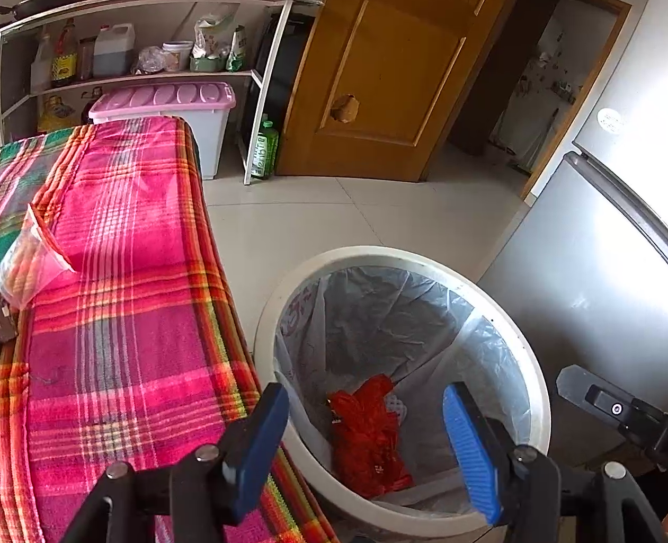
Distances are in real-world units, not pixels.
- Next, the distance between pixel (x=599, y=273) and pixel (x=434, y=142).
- ~49.2 in.
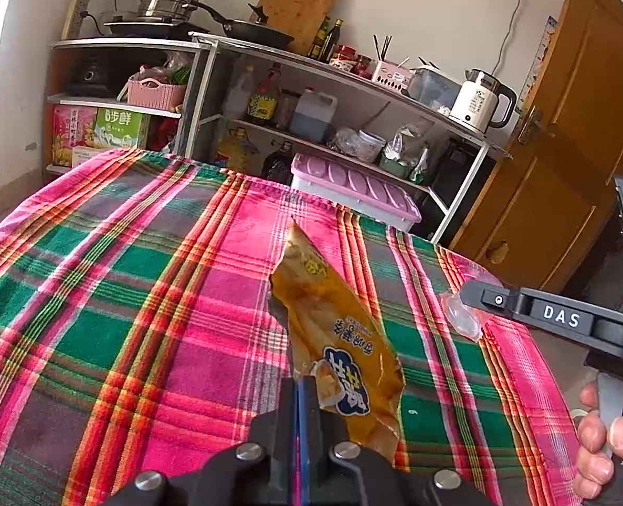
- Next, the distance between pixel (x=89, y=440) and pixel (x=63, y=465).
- ~0.7 in.
